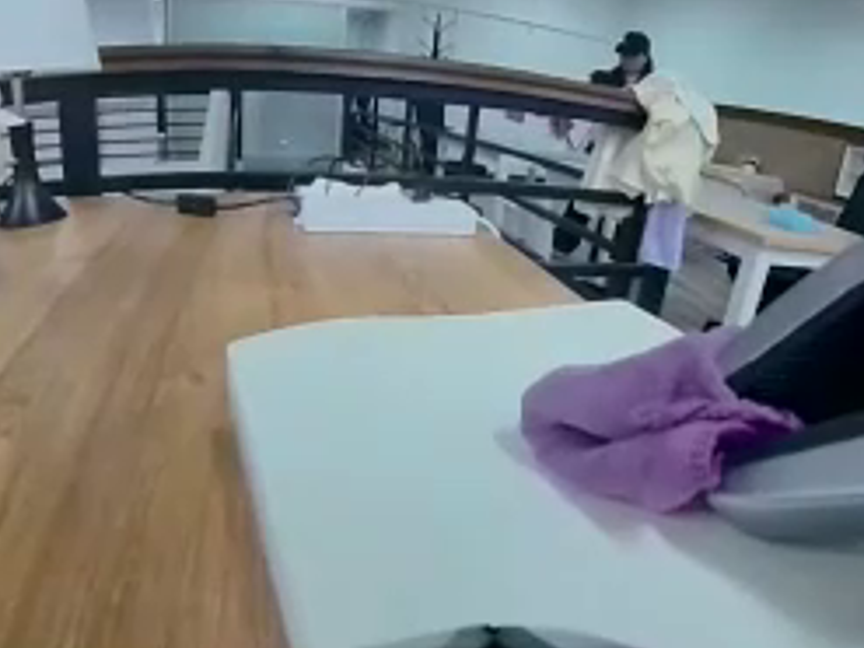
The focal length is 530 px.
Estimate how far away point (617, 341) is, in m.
0.267
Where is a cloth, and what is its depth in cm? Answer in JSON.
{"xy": [634, 429], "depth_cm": 14.9}
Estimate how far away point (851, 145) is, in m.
3.562
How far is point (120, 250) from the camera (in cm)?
49.7
